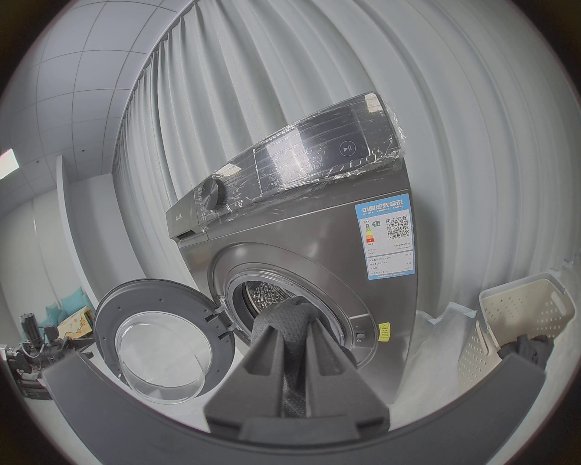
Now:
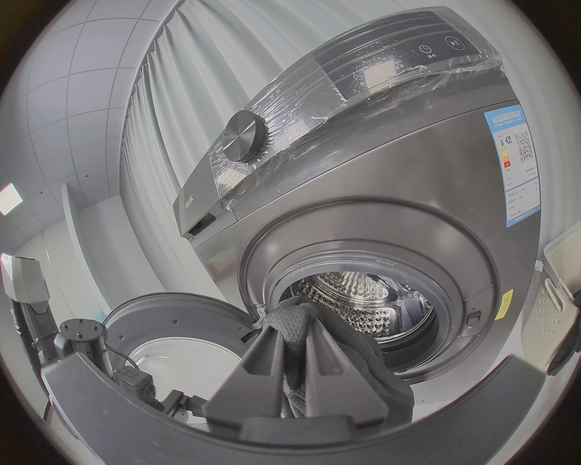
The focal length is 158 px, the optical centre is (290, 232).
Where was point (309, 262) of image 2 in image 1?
[249, 273]
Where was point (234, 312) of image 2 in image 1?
[204, 299]
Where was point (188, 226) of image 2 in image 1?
[176, 233]
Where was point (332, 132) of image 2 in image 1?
[255, 208]
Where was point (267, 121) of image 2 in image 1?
[226, 188]
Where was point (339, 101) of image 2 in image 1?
[259, 192]
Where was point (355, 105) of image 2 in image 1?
[266, 197]
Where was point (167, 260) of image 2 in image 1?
[150, 245]
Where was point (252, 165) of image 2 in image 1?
[217, 213]
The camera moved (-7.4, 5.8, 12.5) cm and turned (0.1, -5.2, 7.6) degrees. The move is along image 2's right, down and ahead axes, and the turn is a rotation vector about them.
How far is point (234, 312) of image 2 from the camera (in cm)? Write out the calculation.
Match in image 1: (204, 299)
Lens distortion: too large to triangulate
Depth by eye ≈ 29.5 cm
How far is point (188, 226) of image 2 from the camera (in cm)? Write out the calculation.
Match in image 1: (176, 233)
Lens distortion: too large to triangulate
Depth by eye ≈ 29.3 cm
